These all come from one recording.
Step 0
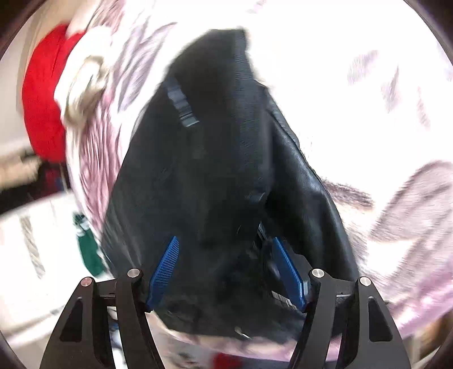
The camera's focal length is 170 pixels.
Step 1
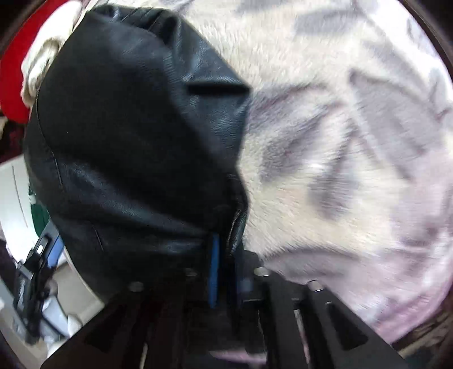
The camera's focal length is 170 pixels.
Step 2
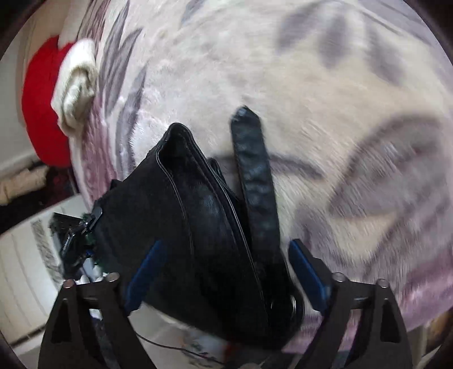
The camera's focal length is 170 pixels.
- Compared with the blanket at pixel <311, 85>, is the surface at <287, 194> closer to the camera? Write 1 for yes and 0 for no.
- 0
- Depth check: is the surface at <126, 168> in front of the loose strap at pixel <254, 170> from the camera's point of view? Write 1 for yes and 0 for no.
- 0
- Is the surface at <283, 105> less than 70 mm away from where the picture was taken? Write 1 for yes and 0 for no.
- 0
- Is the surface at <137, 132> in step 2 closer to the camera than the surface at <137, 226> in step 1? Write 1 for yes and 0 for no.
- 0
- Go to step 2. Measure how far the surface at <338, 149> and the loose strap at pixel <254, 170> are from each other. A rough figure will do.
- 73 mm.
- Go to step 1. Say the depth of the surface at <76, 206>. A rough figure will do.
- 105 mm.
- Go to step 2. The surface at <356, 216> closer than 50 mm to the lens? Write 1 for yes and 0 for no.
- 0
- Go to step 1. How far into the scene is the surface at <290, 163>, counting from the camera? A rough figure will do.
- 105 mm.
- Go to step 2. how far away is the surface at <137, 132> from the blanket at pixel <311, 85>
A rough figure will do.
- 265 mm.
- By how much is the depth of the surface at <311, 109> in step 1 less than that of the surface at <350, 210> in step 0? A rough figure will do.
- 22 mm.
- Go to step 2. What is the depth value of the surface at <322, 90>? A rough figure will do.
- 100 mm.
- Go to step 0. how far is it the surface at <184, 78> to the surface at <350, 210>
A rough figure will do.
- 185 mm.
